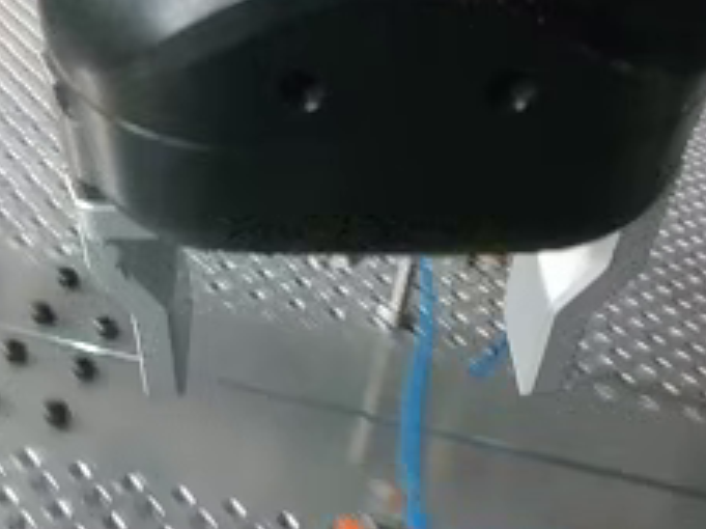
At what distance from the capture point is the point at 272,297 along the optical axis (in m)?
0.466

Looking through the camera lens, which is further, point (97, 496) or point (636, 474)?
point (636, 474)

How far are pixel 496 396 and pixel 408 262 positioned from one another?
0.259 ft

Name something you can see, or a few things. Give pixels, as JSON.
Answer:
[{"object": "blue cable", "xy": [412, 384]}]

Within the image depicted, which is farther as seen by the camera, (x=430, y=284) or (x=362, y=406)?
(x=430, y=284)

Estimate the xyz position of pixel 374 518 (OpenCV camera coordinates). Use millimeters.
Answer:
(8, 96, 356)

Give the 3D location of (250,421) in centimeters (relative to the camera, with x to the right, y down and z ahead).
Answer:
(-4.2, 6.5, 38.7)

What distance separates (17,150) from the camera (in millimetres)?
541

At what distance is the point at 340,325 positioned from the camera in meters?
0.457

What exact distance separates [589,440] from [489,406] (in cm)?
4.5

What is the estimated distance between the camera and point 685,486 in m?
0.406

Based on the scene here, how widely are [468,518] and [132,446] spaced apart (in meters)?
0.134

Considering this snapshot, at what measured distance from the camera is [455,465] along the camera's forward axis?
1.280ft

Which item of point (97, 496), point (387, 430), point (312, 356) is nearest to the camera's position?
point (97, 496)

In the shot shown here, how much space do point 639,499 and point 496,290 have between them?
0.146 meters

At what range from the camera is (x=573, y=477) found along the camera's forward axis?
15.67 inches

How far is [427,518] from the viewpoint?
0.362 metres

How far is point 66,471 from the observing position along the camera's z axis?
13.51 inches
